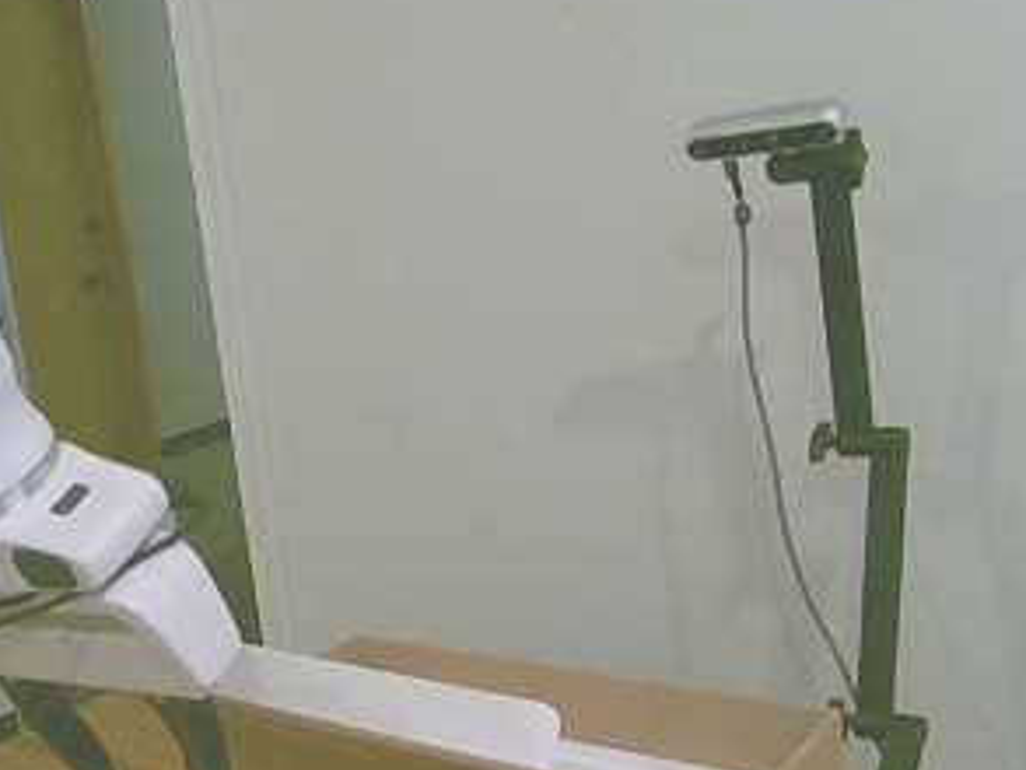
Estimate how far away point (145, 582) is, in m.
0.628
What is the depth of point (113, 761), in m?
0.798
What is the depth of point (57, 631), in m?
0.686
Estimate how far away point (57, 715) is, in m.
0.762
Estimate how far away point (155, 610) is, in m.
0.628
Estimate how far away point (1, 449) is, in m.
0.625
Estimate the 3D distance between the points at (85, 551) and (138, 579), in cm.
3.0
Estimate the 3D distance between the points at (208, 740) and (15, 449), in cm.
19.0
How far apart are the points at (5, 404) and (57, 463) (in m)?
0.040
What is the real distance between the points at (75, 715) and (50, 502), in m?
0.180
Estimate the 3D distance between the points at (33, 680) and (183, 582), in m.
0.151
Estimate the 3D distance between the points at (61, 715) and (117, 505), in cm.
18.2
